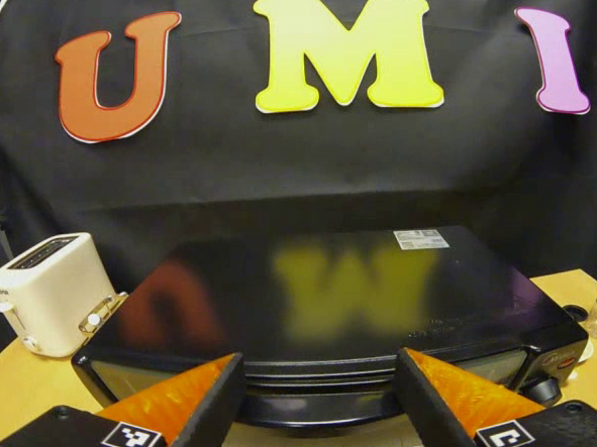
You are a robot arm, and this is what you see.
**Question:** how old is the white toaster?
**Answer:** can't tell from the photo

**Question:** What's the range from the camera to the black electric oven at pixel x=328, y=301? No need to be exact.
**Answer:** 8 inches

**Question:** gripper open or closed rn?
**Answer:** It's open, with a wide gap between the fingers.

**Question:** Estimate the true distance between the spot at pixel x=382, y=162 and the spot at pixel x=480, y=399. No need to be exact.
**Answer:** 19 inches

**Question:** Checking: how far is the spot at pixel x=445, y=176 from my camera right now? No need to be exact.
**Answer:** 21 inches

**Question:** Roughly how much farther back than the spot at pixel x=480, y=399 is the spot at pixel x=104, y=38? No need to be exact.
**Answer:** 15 inches

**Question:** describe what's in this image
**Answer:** A glossy black appliance that looks like a toaster oven sits on a light wood table beside a white toaster, with orange gripper fingers in front and colorful letters on a black backdrop behind.

